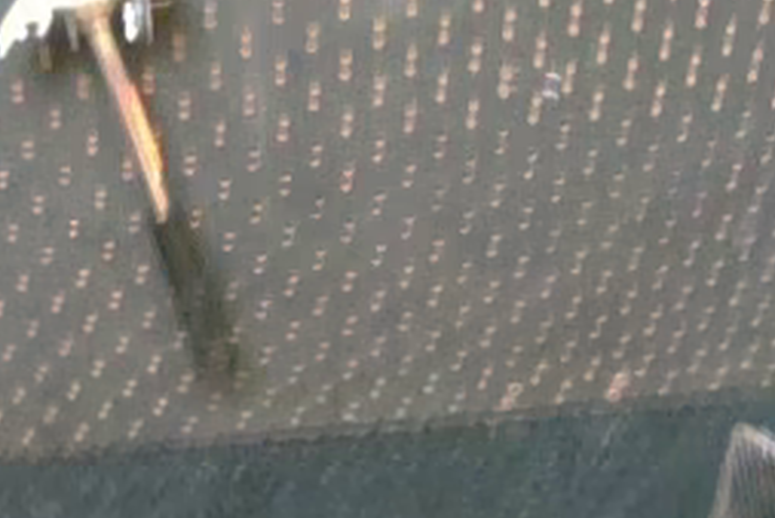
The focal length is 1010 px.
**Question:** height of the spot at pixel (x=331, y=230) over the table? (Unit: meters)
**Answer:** Around 0.123 m.

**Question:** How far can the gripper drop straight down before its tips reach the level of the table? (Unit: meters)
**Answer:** Around 0.322 m.

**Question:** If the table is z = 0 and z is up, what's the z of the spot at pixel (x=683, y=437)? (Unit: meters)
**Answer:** Around 0.000 m.

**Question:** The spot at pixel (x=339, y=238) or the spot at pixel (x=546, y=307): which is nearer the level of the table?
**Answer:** The spot at pixel (x=546, y=307).

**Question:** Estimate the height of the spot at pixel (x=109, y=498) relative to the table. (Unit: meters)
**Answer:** Around 0.000 m.

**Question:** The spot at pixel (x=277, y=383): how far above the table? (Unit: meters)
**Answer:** Around 0.037 m.

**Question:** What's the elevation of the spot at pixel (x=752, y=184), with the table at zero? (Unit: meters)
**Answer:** Around 0.136 m.

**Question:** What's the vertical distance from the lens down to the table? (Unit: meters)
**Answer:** Around 0.406 m.

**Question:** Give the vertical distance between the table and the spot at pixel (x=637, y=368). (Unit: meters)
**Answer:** Around 0.033 m.

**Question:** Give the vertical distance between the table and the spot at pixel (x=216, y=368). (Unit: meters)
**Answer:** Around 0.048 m.

